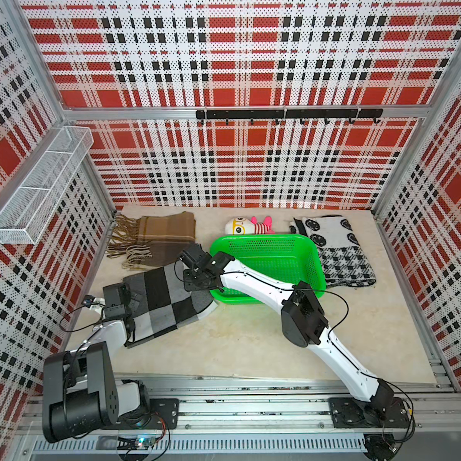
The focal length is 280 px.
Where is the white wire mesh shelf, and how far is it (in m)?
(16, 222), 0.689 m
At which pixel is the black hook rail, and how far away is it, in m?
(275, 115), 0.903 m
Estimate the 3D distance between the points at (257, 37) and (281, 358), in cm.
91.8
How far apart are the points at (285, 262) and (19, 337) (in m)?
0.848
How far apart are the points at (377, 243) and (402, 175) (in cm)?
27.7
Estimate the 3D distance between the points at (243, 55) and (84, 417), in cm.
90.9
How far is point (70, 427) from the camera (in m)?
0.410
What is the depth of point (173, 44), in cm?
77.6
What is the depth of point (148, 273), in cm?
103.4
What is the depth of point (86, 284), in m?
1.064
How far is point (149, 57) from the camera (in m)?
0.800
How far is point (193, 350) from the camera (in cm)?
86.6
